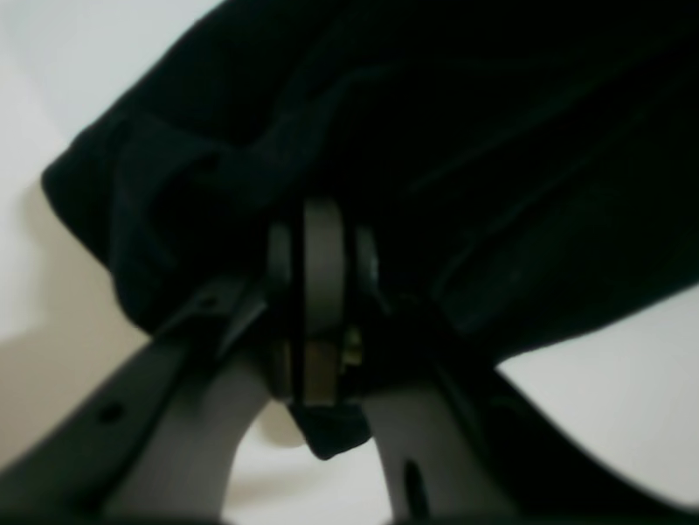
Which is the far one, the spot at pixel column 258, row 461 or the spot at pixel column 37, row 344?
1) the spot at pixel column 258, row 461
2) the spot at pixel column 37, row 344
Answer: 1)
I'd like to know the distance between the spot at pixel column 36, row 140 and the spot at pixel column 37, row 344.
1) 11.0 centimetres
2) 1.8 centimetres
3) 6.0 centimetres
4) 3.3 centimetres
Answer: 3)
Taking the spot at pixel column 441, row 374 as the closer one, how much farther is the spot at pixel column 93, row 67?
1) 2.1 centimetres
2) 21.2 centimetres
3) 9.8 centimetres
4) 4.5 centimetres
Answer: 1)
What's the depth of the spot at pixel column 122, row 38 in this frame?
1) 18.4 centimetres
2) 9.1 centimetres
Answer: 2)
